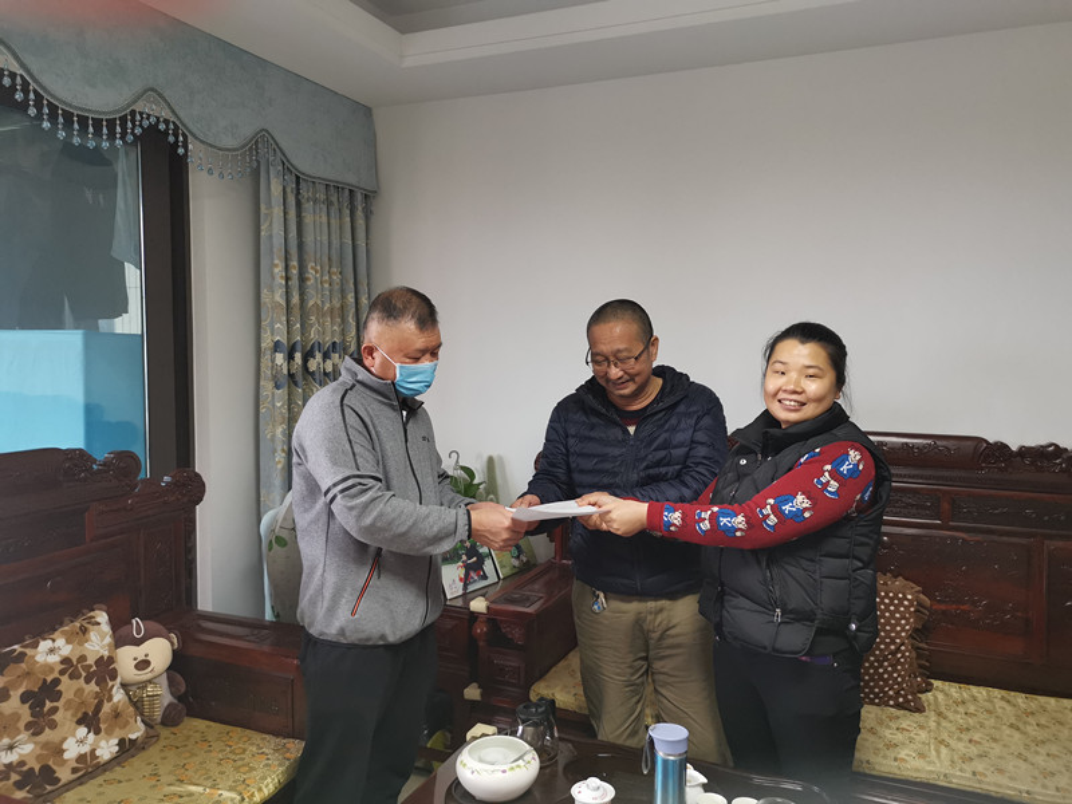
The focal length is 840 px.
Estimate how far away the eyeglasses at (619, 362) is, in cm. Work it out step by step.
Edge pixels: (585, 357), (648, 350)
Physical size ≈ 15.2 cm
Size in pixels = sqrt((648 - 585)^2 + (357 - 350)^2) = 63 px
Depth = focal length * physical size / size in pixels = 840 * 15.2 / 63 = 202.7 cm
